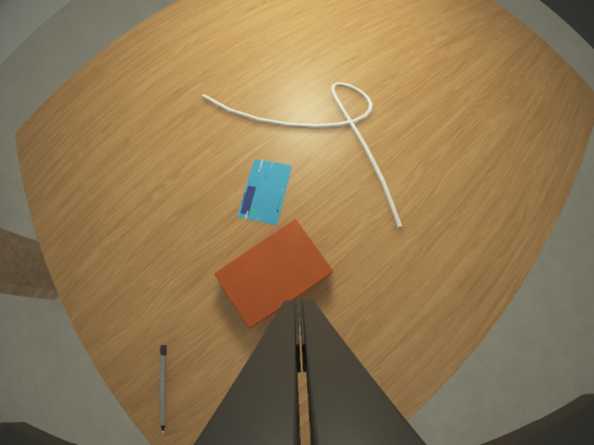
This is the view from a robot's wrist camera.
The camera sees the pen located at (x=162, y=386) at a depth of thirty-one centimetres.
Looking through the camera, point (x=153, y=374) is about thirty-two centimetres away.
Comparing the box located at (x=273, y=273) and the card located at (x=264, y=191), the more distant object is the card.
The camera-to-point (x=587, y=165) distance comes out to one hundred forty centimetres.
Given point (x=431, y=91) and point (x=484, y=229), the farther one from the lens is point (x=431, y=91).
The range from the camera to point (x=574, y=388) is one hundred one centimetres.
